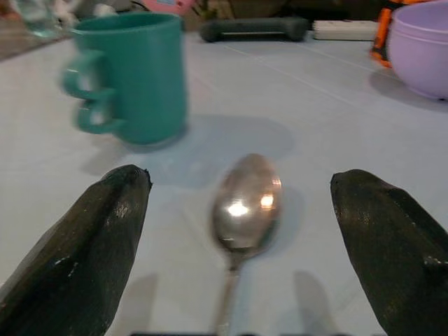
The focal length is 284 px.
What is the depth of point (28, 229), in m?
0.173
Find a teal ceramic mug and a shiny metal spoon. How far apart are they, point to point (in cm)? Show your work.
Teal ceramic mug: at (133, 77), depth ~ 19.4 cm
Shiny metal spoon: at (245, 206), depth ~ 15.3 cm
Difference across the image ~ 11.0 cm
Depth difference = 19.4 - 15.3 = 4.1 cm
Straight-line distance = sqrt(difference across the image**2 + depth difference**2) = sqrt(11.0**2 + 4.1**2) = 11.7 cm
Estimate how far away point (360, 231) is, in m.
0.084
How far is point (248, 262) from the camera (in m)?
0.150
